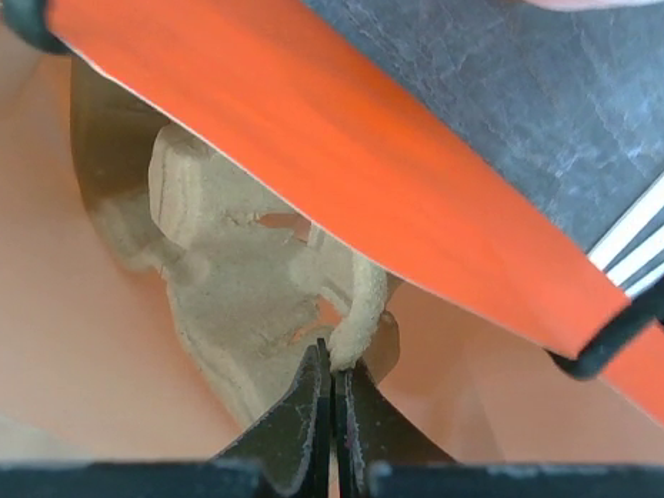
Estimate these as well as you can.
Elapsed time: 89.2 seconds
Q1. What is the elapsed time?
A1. The elapsed time is 89.2 seconds.

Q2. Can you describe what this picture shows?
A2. A dark two-fingered gripper is holding a tan molded pulp piece inside an orange container, with a dark grey surface beyond the rim.

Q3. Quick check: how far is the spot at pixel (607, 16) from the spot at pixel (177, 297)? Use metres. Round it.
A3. 0.28

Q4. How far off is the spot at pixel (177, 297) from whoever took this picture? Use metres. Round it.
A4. 0.20

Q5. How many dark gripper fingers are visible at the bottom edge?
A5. Two fingers.

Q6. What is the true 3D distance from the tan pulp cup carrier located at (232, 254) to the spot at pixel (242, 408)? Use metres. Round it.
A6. 0.05

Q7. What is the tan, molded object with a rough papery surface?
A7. It looks like a cup carrier made of molded pulp.

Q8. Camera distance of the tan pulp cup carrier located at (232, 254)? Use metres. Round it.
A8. 0.19

